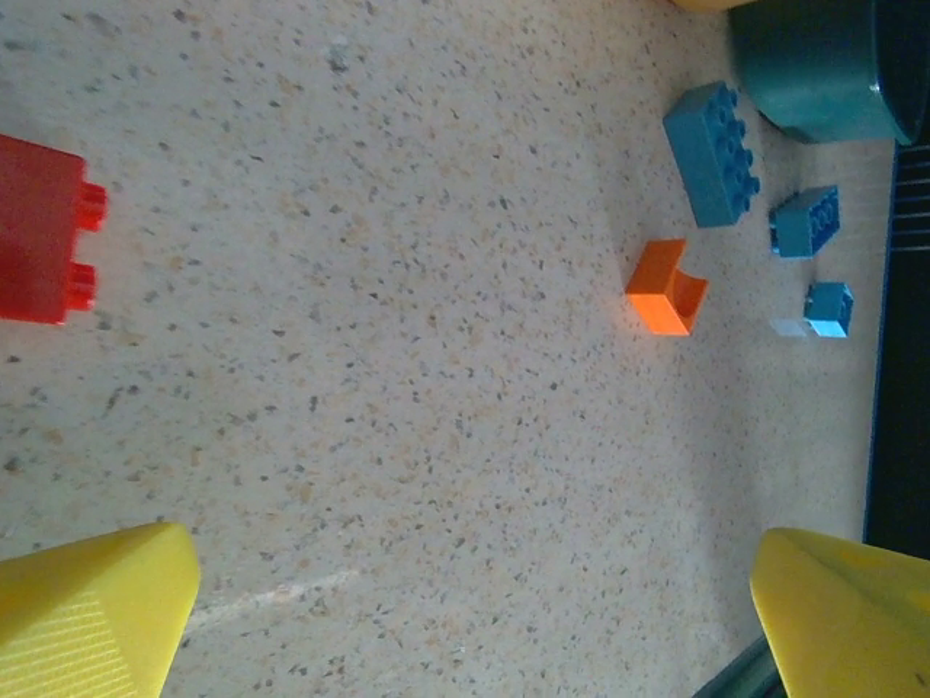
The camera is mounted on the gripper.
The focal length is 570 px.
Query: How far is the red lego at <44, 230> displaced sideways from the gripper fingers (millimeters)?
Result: 77 millimeters left.
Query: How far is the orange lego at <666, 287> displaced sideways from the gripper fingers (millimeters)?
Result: 83 millimeters right.
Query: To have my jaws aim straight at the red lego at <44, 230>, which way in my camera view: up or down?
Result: Up.
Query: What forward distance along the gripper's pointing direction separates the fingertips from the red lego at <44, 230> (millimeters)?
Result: 30 millimeters.
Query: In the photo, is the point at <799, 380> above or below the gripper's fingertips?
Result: Above.
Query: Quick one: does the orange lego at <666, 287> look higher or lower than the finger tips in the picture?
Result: Higher.
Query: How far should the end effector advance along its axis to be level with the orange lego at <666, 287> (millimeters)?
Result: 163 millimeters.
